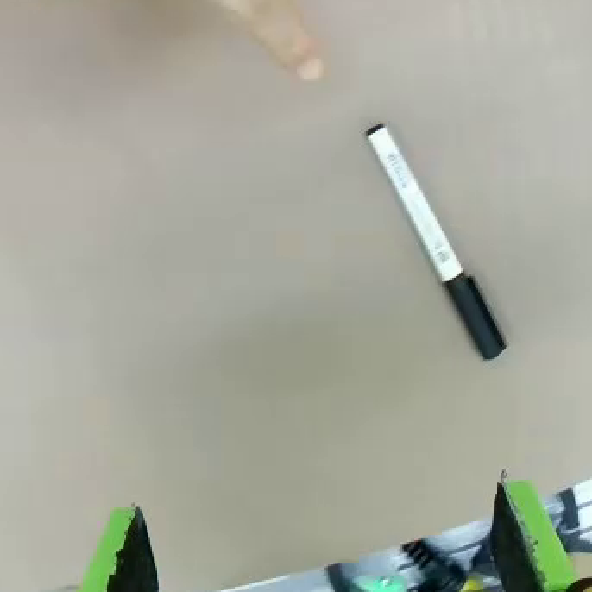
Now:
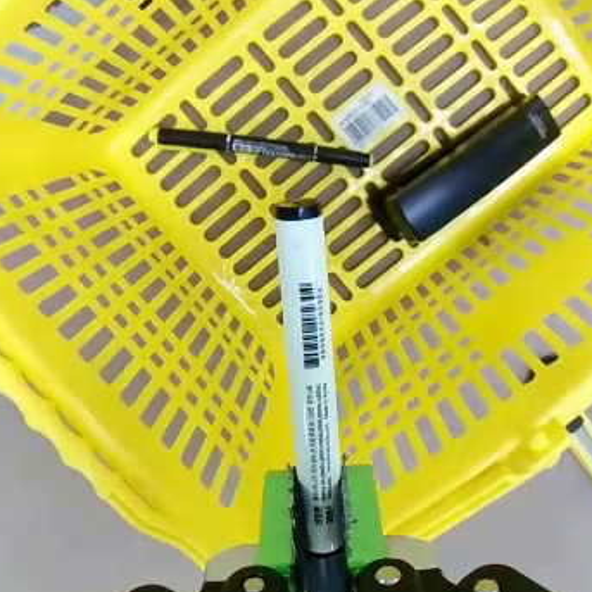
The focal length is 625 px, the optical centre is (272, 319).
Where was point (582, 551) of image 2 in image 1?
out of view
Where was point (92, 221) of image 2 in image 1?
out of view
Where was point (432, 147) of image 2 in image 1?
out of view
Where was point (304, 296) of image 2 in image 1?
moved
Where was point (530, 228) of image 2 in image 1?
out of view
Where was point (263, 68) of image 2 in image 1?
out of view
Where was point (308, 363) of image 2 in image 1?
moved
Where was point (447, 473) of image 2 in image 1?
out of view
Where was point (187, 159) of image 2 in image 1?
out of view
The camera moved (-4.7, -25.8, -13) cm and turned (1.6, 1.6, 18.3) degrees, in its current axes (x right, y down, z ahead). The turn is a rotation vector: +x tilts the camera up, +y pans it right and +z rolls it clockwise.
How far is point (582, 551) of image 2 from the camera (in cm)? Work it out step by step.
Same point in image 1: out of view, so can't triangulate
Estimated depth ≈ 44.6 cm
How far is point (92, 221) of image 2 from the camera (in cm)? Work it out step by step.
Same point in image 1: out of view, so can't triangulate
Estimated depth ≈ 30.5 cm
